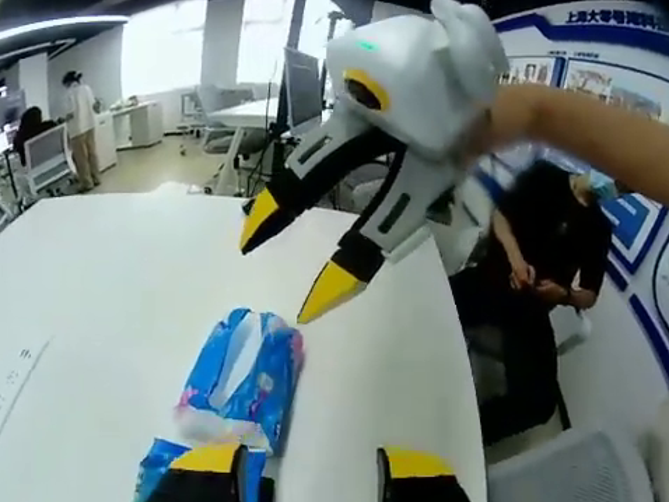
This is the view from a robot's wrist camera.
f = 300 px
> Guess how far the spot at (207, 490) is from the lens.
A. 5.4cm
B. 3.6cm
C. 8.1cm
A.
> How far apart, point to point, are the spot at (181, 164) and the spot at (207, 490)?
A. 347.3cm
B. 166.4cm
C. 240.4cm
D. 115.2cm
A.
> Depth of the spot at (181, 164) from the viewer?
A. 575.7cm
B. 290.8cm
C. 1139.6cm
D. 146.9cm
B.
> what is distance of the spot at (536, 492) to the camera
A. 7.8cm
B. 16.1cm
B.
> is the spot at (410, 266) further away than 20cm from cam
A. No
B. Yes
B.
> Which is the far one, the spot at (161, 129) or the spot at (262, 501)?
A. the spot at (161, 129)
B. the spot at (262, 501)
A.
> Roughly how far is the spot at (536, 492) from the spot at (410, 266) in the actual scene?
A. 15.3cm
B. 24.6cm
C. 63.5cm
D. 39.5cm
D.
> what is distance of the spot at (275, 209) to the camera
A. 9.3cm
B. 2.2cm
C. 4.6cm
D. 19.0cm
D.
